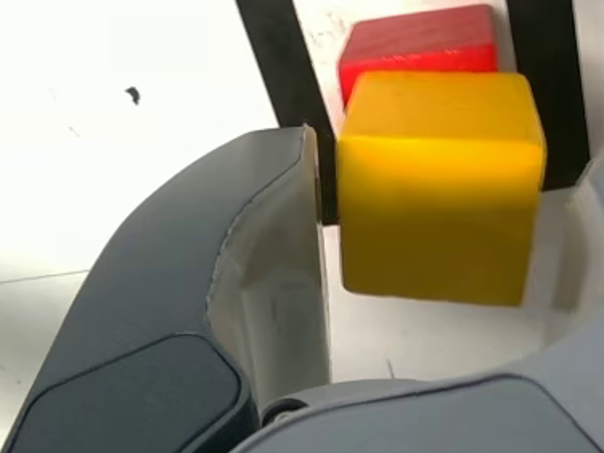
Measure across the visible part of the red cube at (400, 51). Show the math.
True size ≈ 4.2 cm
Edges: (338, 66), (495, 31)
Size in pixels = sqrt((495 - 338)^2 + (66 - 31)^2) = 161 px
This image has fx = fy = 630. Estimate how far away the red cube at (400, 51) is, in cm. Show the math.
Distance = focal length * true size / size in pixels = 630 * 4.2 / 161 = 16.4 cm
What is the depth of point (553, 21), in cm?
18.3
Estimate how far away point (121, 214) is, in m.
0.251
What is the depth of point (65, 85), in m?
0.226
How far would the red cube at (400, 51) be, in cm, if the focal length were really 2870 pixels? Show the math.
Distance = focal length * true size / size in pixels = 2870 * 4.2 / 161 = 74.9 cm
